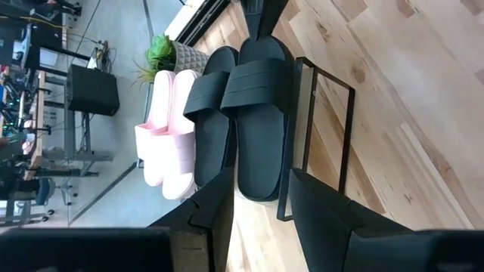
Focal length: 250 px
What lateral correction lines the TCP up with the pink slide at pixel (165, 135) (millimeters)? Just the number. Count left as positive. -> 150
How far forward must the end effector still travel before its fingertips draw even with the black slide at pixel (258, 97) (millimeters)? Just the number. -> 190
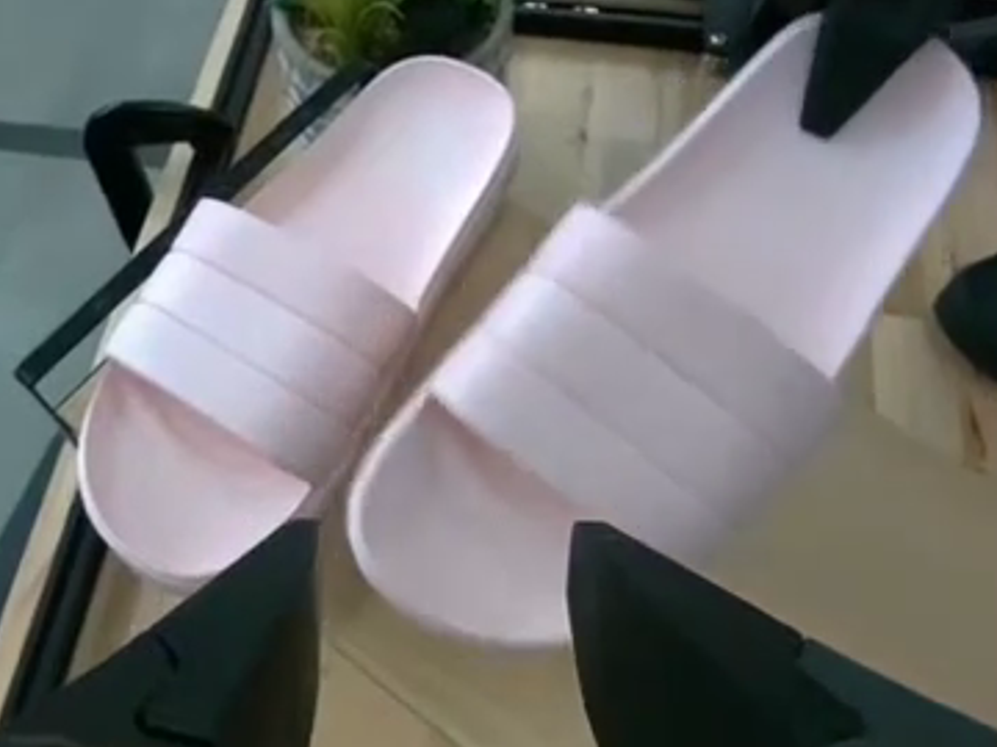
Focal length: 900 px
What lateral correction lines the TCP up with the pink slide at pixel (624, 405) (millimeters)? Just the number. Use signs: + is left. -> -55
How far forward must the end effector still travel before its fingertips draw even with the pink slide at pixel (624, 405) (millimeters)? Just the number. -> 130
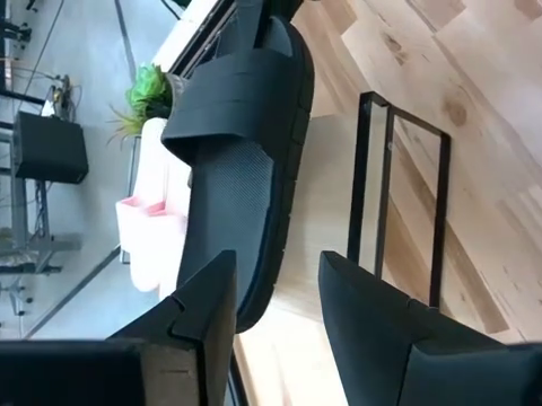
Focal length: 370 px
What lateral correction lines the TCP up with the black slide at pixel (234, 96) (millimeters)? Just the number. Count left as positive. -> 21
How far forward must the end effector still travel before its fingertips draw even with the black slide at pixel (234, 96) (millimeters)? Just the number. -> 144
